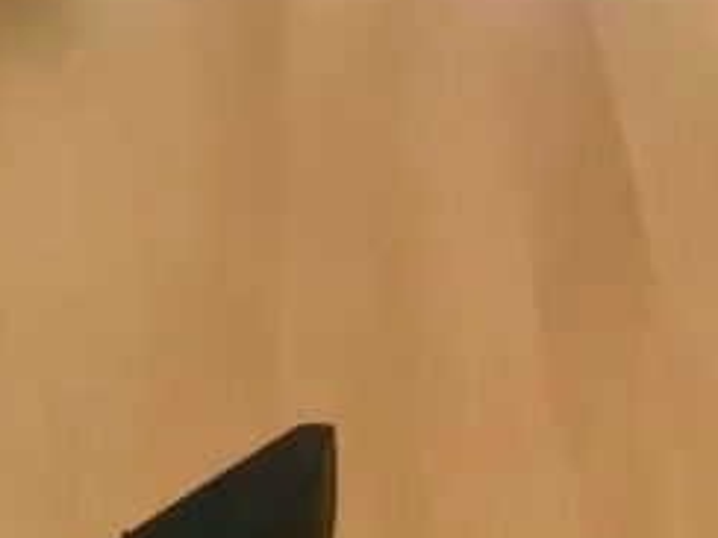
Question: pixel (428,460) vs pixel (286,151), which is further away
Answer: pixel (286,151)

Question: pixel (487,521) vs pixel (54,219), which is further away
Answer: pixel (54,219)

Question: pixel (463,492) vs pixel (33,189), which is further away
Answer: pixel (33,189)

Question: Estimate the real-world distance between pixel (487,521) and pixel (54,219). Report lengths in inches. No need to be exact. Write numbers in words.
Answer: eight inches

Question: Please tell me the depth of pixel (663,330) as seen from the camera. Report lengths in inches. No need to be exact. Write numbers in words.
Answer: fourteen inches

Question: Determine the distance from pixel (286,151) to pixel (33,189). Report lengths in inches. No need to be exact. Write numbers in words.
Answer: four inches

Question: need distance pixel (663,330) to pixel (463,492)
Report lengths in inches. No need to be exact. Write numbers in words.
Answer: four inches

